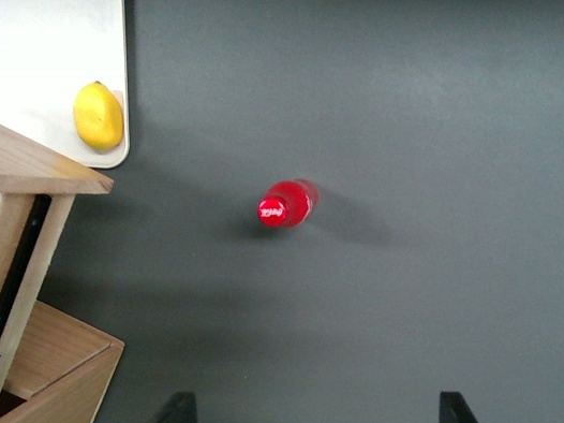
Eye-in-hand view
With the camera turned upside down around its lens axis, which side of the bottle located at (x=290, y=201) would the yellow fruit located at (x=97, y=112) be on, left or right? right
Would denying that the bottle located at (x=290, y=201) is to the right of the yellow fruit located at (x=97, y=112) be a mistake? yes
